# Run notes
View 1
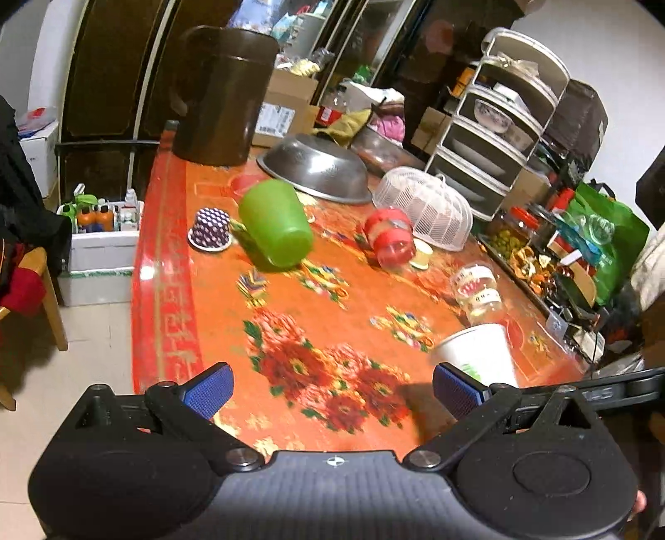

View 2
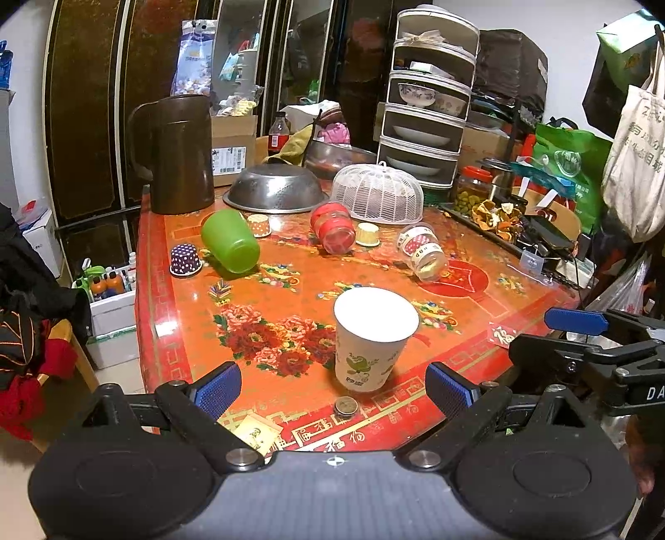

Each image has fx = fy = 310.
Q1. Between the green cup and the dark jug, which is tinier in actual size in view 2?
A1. green cup

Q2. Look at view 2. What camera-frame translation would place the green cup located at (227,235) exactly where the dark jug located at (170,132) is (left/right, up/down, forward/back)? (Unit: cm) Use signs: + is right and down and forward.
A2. -18.7, -24.7, 10.4

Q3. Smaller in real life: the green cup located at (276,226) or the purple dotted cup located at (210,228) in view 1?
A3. purple dotted cup

